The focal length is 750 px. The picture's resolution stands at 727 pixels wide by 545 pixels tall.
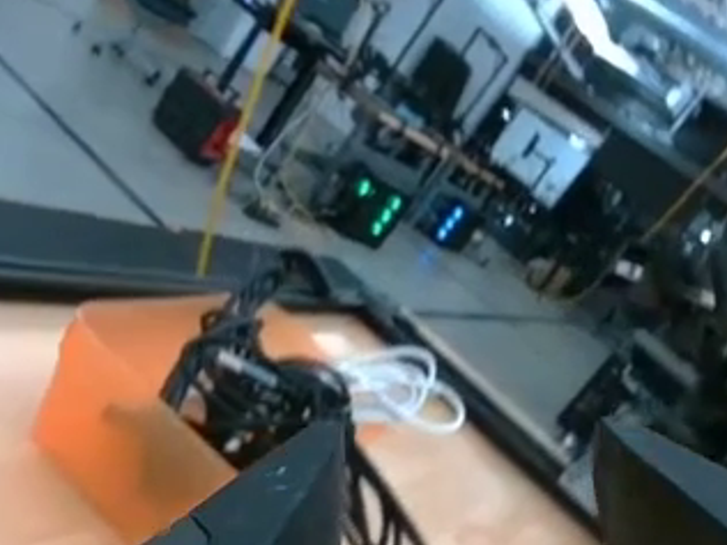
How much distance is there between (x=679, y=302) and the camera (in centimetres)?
54.9

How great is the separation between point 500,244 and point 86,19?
3.02 meters

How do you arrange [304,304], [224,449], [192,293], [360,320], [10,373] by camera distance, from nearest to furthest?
1. [224,449]
2. [10,373]
3. [192,293]
4. [304,304]
5. [360,320]

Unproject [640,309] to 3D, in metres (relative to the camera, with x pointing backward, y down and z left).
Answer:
(-0.577, 0.029, -0.219)

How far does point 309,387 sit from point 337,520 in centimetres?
26.5

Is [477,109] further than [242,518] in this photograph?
Yes

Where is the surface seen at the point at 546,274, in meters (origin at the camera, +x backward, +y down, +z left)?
(-5.143, 0.022, -1.275)

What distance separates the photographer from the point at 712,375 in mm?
552

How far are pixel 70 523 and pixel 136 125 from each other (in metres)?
3.97

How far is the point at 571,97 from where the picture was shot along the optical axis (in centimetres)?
490.8

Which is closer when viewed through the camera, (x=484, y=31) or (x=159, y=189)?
(x=159, y=189)

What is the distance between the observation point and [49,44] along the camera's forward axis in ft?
14.05

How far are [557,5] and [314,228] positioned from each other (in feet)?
7.03

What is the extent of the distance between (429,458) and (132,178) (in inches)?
116.37

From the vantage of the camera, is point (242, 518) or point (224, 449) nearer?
point (242, 518)

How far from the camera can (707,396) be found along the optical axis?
1.847 ft

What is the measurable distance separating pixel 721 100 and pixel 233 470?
503.3 centimetres

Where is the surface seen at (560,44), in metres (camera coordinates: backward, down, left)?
(-4.872, -1.461, -1.275)

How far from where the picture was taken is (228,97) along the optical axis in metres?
4.12

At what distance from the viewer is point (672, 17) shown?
4.60 meters

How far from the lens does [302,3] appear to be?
438.7 centimetres

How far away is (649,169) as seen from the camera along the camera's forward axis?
482.4 centimetres

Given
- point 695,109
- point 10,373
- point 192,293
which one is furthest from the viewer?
point 695,109
